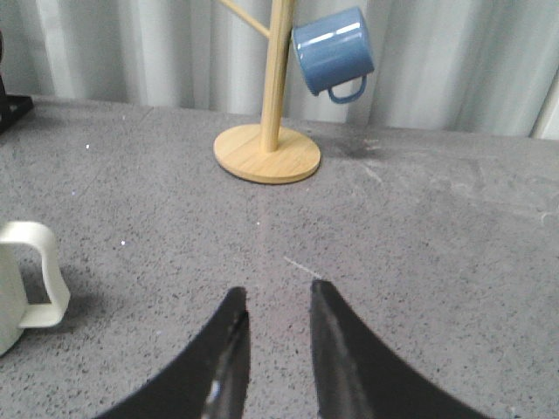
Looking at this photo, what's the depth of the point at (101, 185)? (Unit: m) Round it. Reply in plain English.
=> The z-distance from the camera to the point at (101, 185) is 0.44 m.
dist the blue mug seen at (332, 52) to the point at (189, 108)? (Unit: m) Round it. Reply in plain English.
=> The straight-line distance between the blue mug seen at (332, 52) and the point at (189, 108) is 0.28 m.
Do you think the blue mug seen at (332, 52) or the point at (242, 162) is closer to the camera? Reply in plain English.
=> Of the blue mug seen at (332, 52) and the point at (242, 162), the shallower in depth is the blue mug seen at (332, 52).
